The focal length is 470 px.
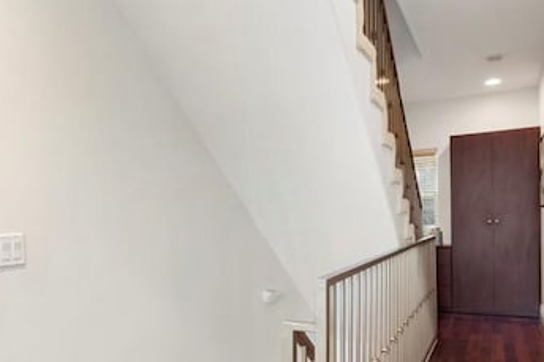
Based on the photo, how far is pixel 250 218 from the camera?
3365mm

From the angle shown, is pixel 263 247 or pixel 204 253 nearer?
pixel 204 253

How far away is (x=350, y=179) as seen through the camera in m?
3.01

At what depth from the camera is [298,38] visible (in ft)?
7.71

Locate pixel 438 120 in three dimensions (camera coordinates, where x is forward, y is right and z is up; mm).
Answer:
(6192, 2086, 740)

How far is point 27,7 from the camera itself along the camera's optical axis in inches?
74.2

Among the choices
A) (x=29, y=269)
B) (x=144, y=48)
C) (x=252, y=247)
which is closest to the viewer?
(x=29, y=269)

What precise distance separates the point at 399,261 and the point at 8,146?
2.06 meters

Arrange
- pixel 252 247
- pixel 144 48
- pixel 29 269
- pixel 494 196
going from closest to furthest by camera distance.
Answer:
1. pixel 29 269
2. pixel 144 48
3. pixel 252 247
4. pixel 494 196

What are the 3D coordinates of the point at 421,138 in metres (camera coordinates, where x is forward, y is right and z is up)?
(6.26, 1.90, 0.53)

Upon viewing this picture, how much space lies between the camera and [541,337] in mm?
4369

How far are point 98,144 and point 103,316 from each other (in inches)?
31.9

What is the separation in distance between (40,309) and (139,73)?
4.22 feet

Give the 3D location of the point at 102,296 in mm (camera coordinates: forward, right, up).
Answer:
(2147, -800, -544)

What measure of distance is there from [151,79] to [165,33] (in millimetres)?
264

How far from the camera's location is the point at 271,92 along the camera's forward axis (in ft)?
8.73

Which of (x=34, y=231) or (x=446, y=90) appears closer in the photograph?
(x=34, y=231)

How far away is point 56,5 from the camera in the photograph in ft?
6.62

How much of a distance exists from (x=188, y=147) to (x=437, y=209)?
4193mm

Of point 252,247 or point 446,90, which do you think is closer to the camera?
point 252,247

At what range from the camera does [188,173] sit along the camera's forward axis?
9.22 ft

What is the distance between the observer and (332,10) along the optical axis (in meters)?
2.18

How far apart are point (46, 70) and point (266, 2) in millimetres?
1019
